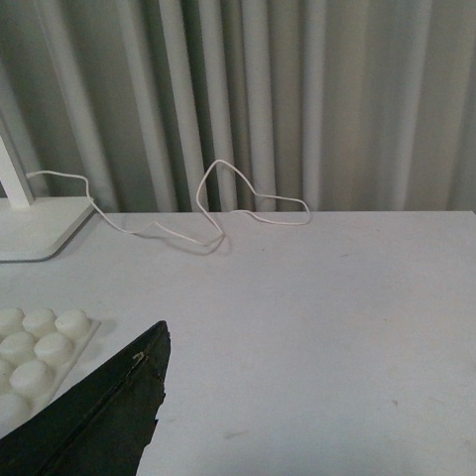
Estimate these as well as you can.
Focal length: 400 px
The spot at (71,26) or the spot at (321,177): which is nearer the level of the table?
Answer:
the spot at (321,177)
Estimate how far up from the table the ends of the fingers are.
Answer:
7.7 inches
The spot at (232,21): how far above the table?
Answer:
10.1 inches
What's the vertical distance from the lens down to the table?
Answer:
10.5 inches
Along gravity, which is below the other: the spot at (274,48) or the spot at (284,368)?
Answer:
the spot at (284,368)
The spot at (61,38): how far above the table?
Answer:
9.5 inches
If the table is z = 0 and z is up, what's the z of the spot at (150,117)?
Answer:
5.4 inches
